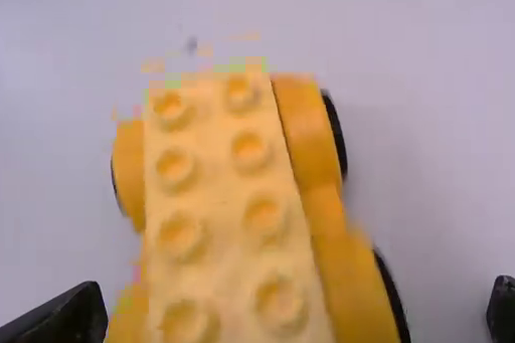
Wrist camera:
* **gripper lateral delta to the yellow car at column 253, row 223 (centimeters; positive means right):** -0.9
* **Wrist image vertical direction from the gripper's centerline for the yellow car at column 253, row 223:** up
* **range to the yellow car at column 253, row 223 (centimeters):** 7.6
